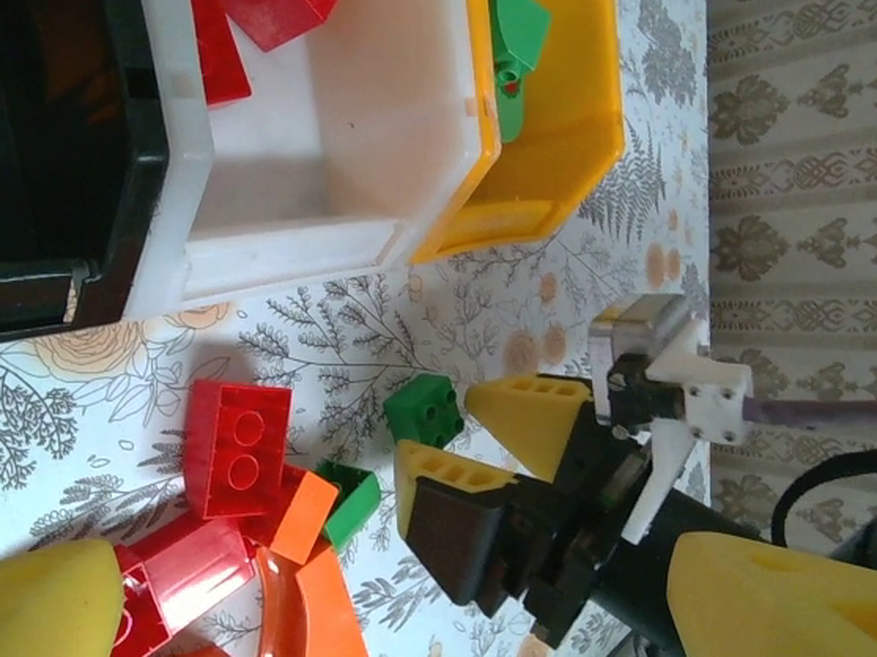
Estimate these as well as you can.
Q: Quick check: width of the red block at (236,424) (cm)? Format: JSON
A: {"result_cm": 3.6}
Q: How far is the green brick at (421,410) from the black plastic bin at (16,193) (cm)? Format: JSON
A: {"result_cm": 18.9}
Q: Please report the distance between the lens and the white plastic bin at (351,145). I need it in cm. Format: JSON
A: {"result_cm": 25.8}
